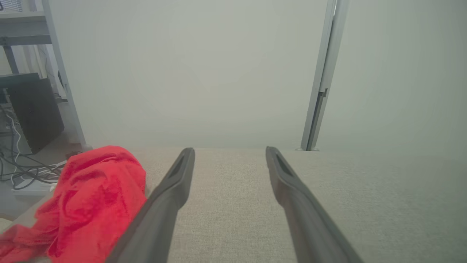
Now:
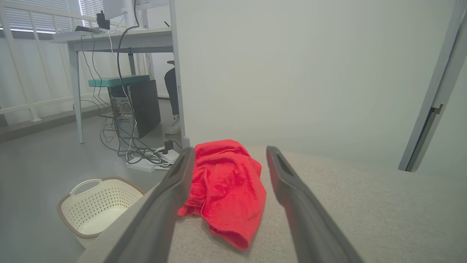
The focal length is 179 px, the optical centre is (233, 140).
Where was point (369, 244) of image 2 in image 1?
[251, 236]
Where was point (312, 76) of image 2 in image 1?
[217, 68]
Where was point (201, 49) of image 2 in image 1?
[88, 38]
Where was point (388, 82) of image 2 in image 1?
[283, 72]
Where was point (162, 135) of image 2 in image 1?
[66, 146]
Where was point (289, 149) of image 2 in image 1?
[207, 144]
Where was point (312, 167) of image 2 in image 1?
[213, 161]
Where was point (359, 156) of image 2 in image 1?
[269, 142]
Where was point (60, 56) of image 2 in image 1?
out of view
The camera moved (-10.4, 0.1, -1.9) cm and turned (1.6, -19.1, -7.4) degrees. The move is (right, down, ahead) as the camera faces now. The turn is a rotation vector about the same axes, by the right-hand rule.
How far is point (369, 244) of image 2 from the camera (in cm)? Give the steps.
Same point in image 1: (251, 236)
Lens distortion: too large to triangulate
Estimated depth: about 23.8 cm
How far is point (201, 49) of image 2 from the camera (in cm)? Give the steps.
Same point in image 1: (88, 38)
Lens distortion: too large to triangulate
Estimated depth: about 77.0 cm
